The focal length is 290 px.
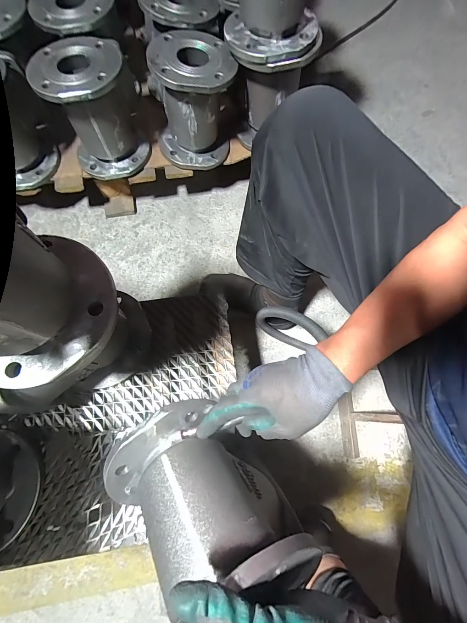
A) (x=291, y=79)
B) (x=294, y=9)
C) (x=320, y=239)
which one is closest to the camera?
(x=320, y=239)

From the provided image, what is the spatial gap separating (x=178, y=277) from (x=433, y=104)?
111.2 centimetres

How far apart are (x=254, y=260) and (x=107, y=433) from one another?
42.0cm

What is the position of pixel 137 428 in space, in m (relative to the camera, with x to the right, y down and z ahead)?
(-0.116, 0.141, 0.346)

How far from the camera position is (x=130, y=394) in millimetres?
508

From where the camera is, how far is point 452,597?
11.01 inches

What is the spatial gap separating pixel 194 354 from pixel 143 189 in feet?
1.860

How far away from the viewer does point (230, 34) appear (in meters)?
0.543

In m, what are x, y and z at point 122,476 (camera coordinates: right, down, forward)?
(-0.140, 0.208, 0.360)

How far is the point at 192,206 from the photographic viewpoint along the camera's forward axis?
0.863 m

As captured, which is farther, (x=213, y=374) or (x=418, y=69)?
(x=418, y=69)

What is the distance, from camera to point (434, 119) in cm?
100.8

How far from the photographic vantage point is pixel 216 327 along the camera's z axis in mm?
551

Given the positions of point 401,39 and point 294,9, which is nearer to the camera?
point 294,9

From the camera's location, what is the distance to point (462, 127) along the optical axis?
997mm

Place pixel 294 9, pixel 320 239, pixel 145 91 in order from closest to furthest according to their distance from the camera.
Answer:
pixel 320 239 < pixel 294 9 < pixel 145 91

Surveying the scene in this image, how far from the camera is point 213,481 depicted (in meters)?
0.314

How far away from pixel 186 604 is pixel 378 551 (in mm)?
653

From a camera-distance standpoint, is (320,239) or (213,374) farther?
(213,374)

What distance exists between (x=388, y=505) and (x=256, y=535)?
0.569 m

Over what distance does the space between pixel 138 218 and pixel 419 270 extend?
755mm

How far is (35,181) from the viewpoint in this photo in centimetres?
69.1

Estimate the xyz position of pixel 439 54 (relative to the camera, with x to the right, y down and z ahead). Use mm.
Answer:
(789, -984, 1094)
